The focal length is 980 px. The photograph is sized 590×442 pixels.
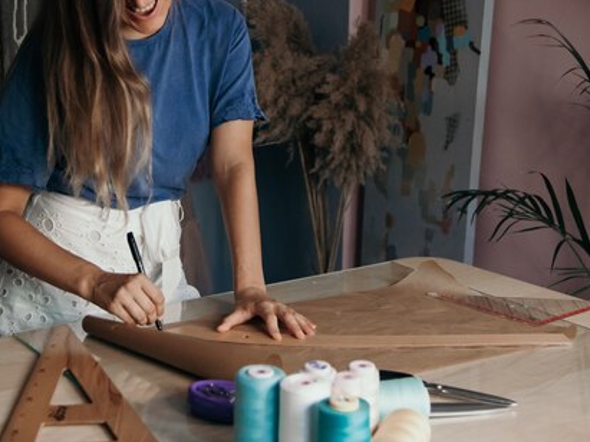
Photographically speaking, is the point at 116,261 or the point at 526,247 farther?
the point at 526,247

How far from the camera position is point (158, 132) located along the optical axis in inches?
75.6

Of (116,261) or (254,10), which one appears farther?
(254,10)

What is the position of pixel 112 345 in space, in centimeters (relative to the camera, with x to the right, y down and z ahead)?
(-29, 20, 157)

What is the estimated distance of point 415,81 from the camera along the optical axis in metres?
3.45

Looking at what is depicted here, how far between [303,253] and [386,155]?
71cm

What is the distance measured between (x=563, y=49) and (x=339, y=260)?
141 centimetres

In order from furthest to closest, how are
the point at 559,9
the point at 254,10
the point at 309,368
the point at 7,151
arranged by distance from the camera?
1. the point at 254,10
2. the point at 559,9
3. the point at 7,151
4. the point at 309,368

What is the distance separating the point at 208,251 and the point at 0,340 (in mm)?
2913

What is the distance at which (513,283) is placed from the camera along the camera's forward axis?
198 cm

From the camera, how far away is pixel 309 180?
3689mm

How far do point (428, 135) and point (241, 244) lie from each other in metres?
1.60

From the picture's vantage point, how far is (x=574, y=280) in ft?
9.68

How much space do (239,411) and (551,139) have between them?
2.08m

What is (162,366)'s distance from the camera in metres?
1.47

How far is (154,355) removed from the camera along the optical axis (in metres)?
1.49

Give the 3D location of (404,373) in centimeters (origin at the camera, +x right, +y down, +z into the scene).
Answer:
(15, 21, 137)

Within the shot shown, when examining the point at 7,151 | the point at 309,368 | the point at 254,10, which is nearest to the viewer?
the point at 309,368

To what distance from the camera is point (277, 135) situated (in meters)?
3.47

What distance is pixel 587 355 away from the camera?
1.56 m

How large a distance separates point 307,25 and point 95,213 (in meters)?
1.94

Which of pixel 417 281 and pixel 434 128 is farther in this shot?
pixel 434 128

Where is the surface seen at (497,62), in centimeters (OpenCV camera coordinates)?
(64, -51, 314)
